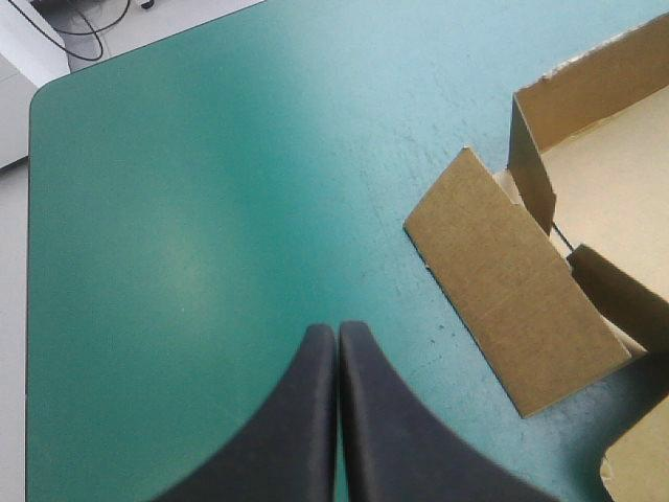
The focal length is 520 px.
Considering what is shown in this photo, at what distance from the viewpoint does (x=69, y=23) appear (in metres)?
1.546

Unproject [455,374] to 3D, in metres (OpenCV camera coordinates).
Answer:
(0.095, 0.114, 0.394)

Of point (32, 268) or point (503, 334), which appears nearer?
point (503, 334)

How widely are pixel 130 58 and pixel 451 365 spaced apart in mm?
488

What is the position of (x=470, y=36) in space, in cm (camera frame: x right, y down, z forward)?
(14.1, -19.0, 52.2)

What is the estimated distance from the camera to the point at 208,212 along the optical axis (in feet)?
1.629

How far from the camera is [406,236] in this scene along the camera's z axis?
0.446m

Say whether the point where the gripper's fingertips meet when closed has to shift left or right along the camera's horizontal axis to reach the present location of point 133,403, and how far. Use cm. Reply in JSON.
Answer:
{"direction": "left", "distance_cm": 16.6}

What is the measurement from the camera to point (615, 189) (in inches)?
16.75

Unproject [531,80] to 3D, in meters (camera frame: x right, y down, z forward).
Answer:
(0.188, -0.135, 0.486)

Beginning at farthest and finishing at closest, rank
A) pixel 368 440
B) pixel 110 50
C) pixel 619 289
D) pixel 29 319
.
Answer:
pixel 110 50, pixel 29 319, pixel 619 289, pixel 368 440

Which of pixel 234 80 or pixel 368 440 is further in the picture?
pixel 234 80

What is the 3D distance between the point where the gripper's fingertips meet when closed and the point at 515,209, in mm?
261

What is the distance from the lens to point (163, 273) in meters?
0.479

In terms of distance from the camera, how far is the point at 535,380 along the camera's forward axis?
14.15 inches

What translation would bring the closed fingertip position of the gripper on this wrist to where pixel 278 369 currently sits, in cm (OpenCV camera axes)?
(-4.3, 8.6, 30.1)

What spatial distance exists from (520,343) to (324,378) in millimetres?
310

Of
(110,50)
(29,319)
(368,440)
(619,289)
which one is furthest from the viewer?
(110,50)

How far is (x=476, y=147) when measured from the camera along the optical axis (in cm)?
46.8

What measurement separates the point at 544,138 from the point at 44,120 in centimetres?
52.8

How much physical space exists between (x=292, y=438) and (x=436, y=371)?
34.6cm

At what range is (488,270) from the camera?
1.229ft

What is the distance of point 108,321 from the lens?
0.470 meters

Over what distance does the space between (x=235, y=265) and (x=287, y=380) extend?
385mm

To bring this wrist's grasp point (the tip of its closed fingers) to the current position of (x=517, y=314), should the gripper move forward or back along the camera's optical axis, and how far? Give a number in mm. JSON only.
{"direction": "forward", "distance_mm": 241}

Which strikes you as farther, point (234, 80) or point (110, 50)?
point (110, 50)

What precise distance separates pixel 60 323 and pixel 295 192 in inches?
9.73
